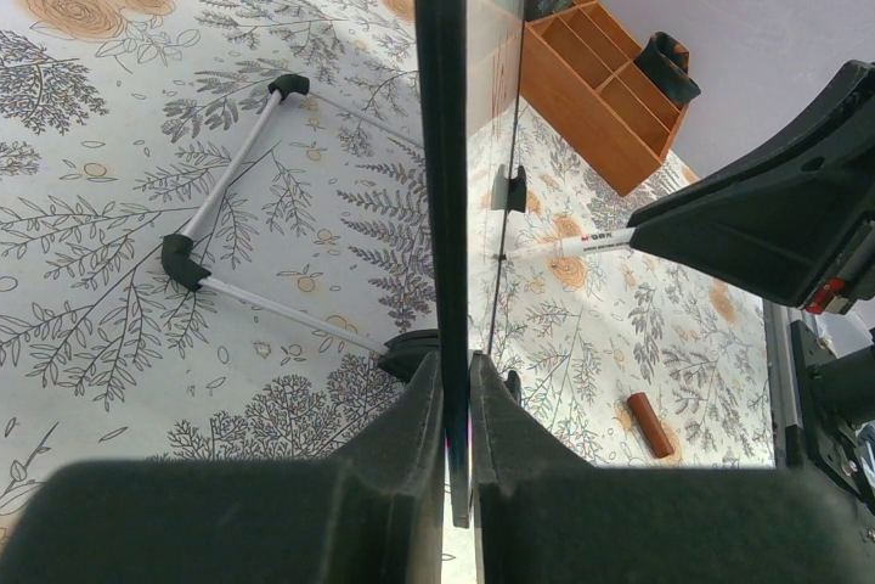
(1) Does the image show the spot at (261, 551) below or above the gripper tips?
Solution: Below
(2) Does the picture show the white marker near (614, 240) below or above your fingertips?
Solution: Above
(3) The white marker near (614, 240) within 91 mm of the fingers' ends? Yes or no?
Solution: No
